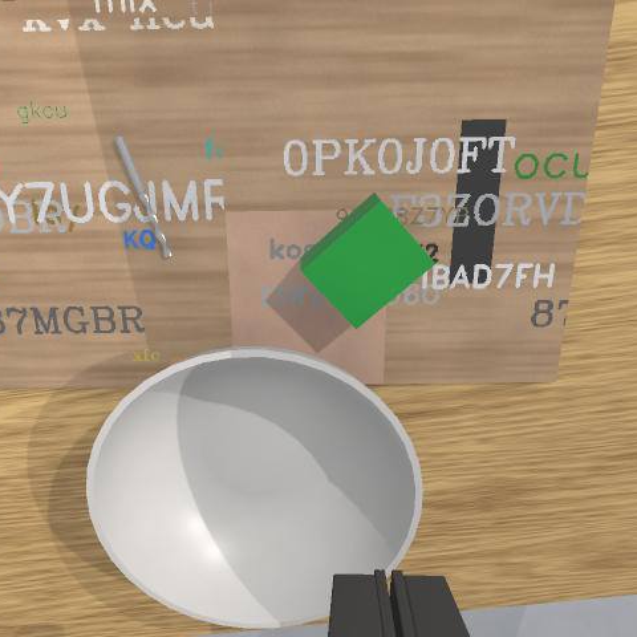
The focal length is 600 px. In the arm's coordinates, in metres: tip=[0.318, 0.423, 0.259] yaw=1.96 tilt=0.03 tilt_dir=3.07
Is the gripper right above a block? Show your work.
Block: at (365, 262)
Going straight down, the gripper lands at: (330, 295)
Offset right in the image ≈ 0.012 m
Offset up in the image ≈ 0.020 m
Image right, in the arm's axes = (cos(yaw), sin(yaw)) = (cos(1.96), sin(1.96)) = (-0.379, 0.925)
Image up, in the arm's axes = (-sin(yaw), cos(yaw)) = (-0.925, -0.379)
Move = offset right × image right + offset up × image up = 0.012 × (-0.379, 0.925) + 0.020 × (-0.925, -0.379) = (-0.023, 0.004) m
Target = tip + move = (0.318, 0.423) + (-0.023, 0.004) = (0.295, 0.427) m
Length of the move = √((-0.023)² + 0.004²) = 0.023 m
Lined up (within 0.02 m)? 0.023 ≥ 0.02, so no
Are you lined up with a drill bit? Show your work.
Drill bit: at (141, 191)
Going straight down, the gripper lands at: (330, 295)
Offset right in the image ≈ -0.079 m
Offset up in the image ≈ 0.043 m
Image right, in the arm's axes = (cos(yaw), sin(yaw)) = (cos(1.96), sin(1.96)) = (-0.379, 0.925)
Image up, in the arm's axes = (-sin(yaw), cos(yaw)) = (-0.925, -0.379)
Move = offset right × image right + offset up × image up = -0.079 × (-0.379, 0.925) + 0.043 × (-0.925, -0.379) = (-0.010, -0.089) m
Target = tip + move = (0.318, 0.423) + (-0.010, -0.089) = (0.308, 0.334) m
Length of the move = √((-0.010)² + (-0.089)²) = 0.090 m
Lined up (within 0.02 m)? 0.090 ≥ 0.02, so no
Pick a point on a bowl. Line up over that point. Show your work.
Bowl: at (252, 486)
Going straight down, the gripper lands at: (330, 295)
Offset right in the image ≈ -0.034 m
Offset up in the image ≈ -0.097 m
Image right, in the arm's axes = (cos(yaw), sin(yaw)) = (cos(1.96), sin(1.96)) = (-0.379, 0.925)
Image up, in the arm's axes = (-sin(yaw), cos(yaw)) = (-0.925, -0.379)
Move = offset right × image right + offset up × image up = -0.034 × (-0.379, 0.925) + (-0.097) × (-0.925, -0.379) = (0.103, 0.005) m
Target = tip + move = (0.318, 0.423) + (0.103, 0.005) = (0.421, 0.428) m
Length of the move = √(0.103² + 0.005²) = 0.103 m
Lined up already (within 0.02 m)? 0.103 ≥ 0.02, so no
